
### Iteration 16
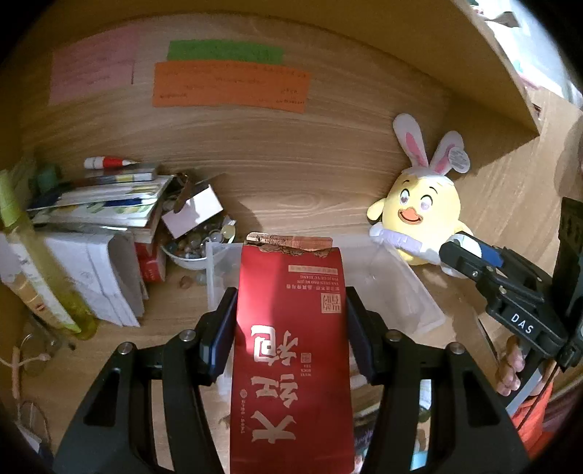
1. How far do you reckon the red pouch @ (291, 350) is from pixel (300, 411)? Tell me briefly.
Straight line: 2.9 centimetres.

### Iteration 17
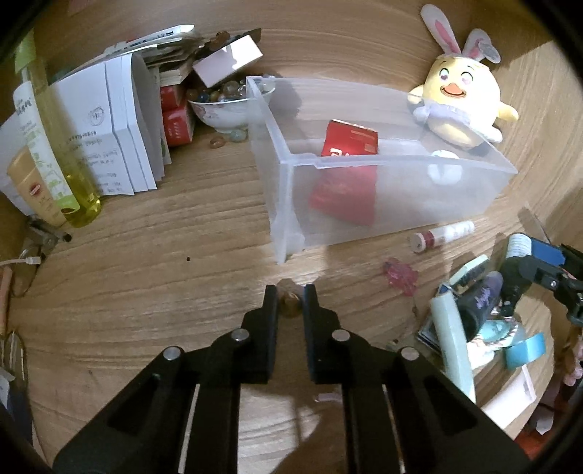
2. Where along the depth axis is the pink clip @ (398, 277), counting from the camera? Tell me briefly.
14.2 centimetres from the camera.
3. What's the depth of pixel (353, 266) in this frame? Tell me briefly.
That's 14.7 centimetres.
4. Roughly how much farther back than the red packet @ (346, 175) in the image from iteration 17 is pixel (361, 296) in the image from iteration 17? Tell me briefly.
Pixel (361, 296) in the image from iteration 17 is farther by 3.5 centimetres.
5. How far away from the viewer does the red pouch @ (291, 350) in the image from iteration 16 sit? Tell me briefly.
Its depth is about 8.9 centimetres.
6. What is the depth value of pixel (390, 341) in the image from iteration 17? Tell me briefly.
The depth is 11.5 centimetres.
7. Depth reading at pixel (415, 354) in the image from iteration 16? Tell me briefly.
It's about 6.1 centimetres away.
